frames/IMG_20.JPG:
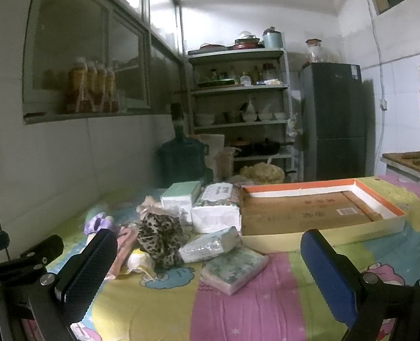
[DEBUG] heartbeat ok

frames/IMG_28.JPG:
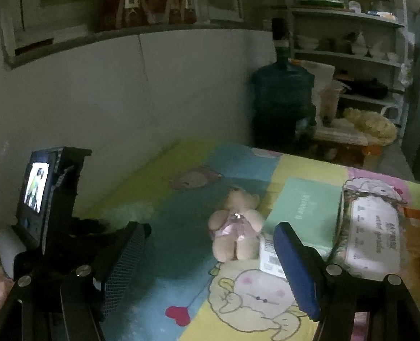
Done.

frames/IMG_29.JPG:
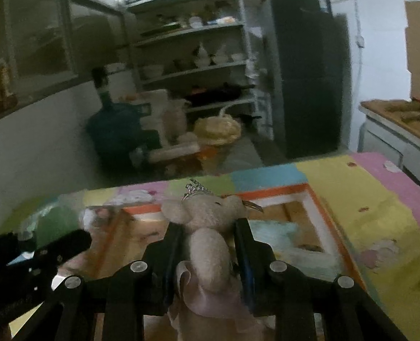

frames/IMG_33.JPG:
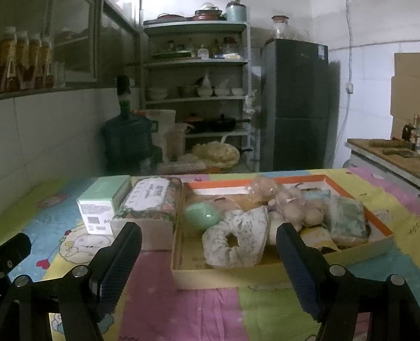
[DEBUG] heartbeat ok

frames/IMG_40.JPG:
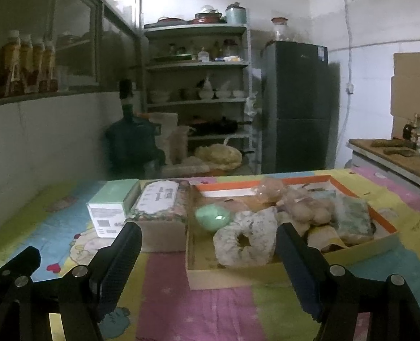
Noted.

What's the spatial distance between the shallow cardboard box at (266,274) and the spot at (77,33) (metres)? 1.25 metres
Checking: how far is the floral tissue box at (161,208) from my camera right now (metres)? 0.30 metres
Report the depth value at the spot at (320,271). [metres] 0.07 metres
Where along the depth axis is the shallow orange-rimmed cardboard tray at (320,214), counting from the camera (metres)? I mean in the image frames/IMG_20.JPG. 0.40 metres
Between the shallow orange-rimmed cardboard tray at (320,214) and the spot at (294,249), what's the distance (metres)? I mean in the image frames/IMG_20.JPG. 0.15 metres
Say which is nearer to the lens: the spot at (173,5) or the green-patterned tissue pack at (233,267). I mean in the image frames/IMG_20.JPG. the green-patterned tissue pack at (233,267)
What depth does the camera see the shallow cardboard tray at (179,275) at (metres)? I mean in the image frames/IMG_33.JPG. 0.21 metres
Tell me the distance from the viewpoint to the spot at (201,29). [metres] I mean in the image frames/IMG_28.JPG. 0.53 metres
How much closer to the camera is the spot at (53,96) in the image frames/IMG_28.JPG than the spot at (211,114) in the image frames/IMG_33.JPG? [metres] 2.01 metres
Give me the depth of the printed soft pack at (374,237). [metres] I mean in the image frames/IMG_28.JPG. 0.16 metres
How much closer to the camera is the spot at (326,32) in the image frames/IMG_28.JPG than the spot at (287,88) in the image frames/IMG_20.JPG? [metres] 0.55 metres
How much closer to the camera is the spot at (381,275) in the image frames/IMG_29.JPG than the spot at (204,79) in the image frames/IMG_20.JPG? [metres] 2.15 metres
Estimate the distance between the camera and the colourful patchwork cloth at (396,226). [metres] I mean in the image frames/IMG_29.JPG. 0.22 metres
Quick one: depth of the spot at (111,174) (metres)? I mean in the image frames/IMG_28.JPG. 0.38 metres
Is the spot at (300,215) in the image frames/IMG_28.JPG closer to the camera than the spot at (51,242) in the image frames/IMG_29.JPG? no
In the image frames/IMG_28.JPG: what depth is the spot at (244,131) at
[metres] 0.91 metres
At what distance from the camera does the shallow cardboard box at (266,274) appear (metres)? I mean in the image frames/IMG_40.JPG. 0.22 metres
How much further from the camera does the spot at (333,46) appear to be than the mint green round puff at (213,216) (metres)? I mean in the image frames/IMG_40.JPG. 1.48 metres
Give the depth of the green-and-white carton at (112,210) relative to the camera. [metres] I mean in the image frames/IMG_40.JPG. 0.30 metres
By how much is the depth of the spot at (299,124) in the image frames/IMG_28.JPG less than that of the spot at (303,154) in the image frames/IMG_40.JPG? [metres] 1.18 metres
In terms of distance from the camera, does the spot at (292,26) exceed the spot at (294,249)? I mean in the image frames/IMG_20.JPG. yes
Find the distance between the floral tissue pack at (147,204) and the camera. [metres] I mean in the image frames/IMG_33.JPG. 0.29 metres
